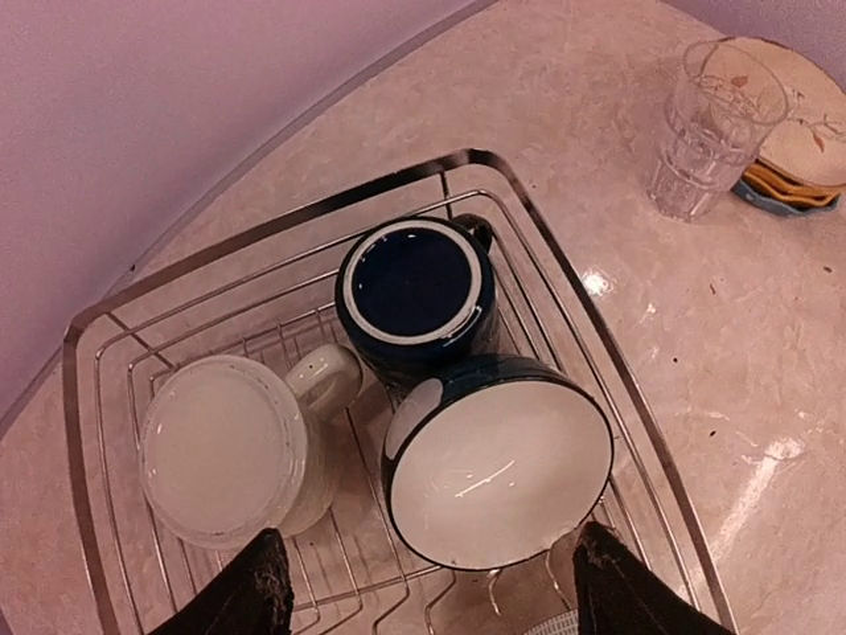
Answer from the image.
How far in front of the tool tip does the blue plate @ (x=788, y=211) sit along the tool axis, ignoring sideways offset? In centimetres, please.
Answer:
27.3
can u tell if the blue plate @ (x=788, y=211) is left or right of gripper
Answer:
right
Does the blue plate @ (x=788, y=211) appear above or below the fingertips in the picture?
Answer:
above
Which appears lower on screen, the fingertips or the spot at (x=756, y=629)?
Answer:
the spot at (x=756, y=629)
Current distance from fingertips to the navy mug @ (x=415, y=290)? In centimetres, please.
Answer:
15.1
